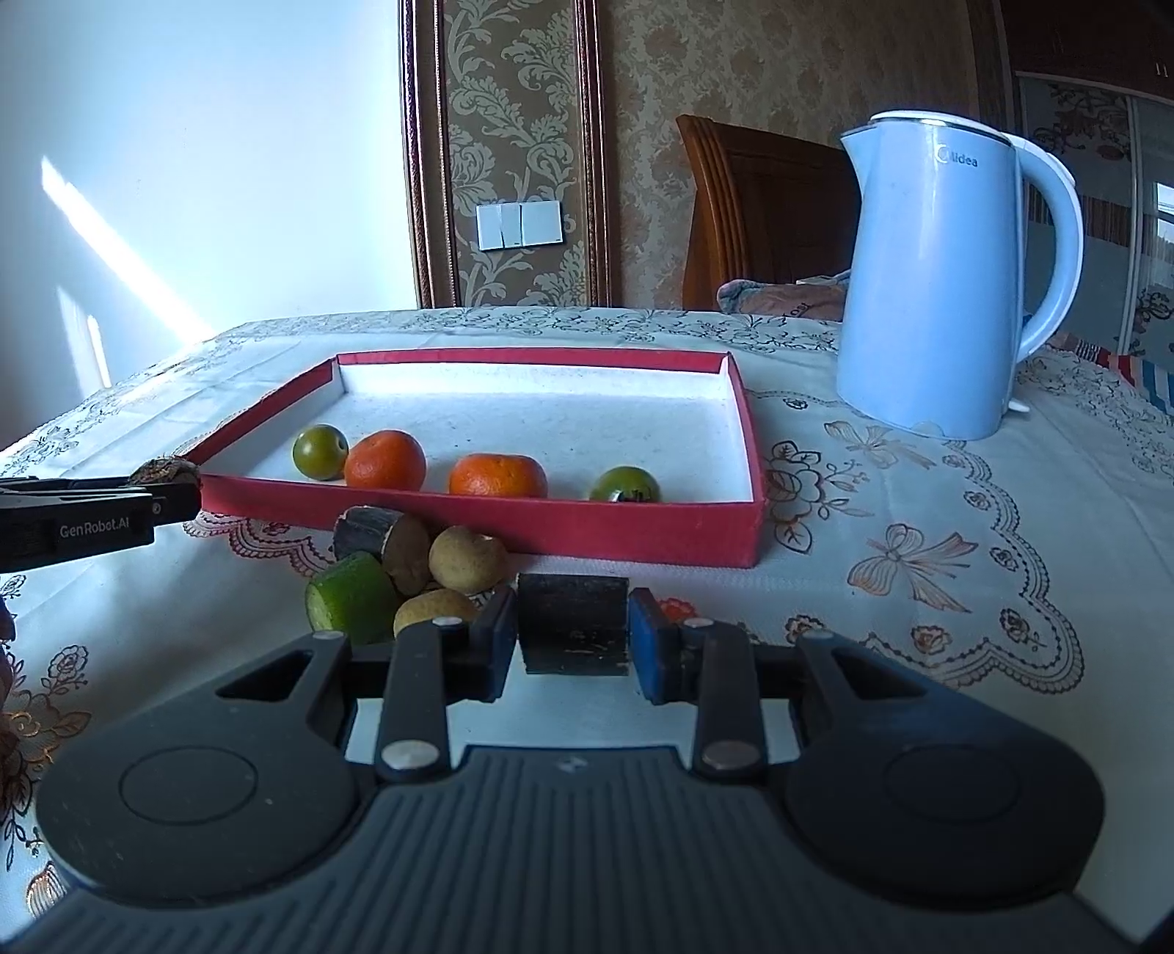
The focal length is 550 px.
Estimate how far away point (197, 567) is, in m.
0.234
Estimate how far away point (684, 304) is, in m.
1.308
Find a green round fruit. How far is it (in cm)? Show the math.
Position in the image: (625, 485)
Opposite edges: (596, 483), (658, 484)
Size in pixels = √((658 - 596)² + (484 - 483)²) = 62 px
Real size ≈ 2.7 cm
Distance = focal length × real size / size in pixels = 550 × 2.7 / 62 = 24.0 cm
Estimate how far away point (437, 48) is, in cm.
77.7
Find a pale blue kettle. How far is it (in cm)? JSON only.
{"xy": [935, 339], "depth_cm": 31.2}
